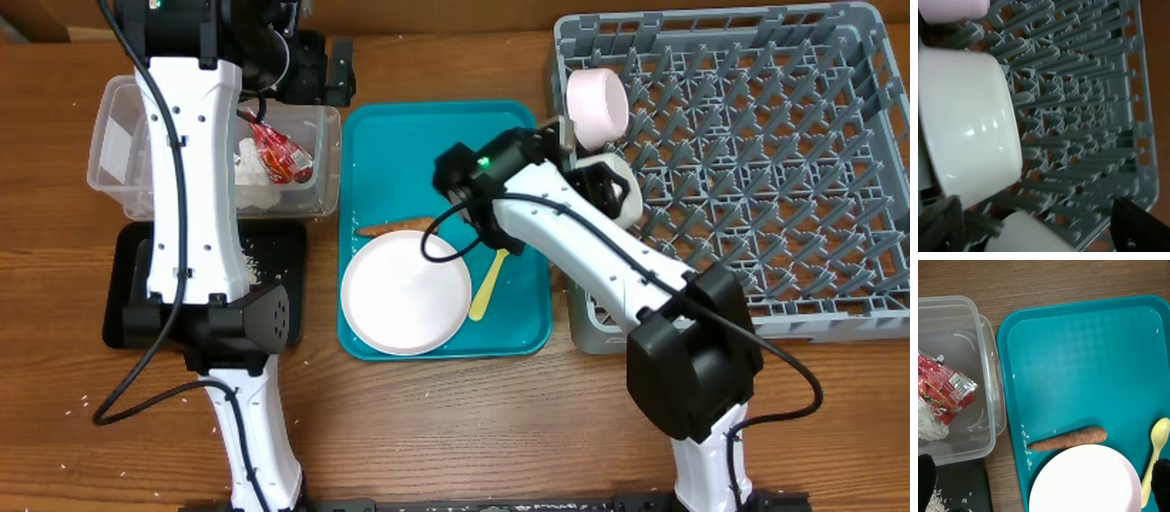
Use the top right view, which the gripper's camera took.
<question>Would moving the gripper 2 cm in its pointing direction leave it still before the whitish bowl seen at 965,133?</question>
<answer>Yes.</answer>
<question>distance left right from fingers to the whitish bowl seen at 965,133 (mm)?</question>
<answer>43 mm to the left.</answer>
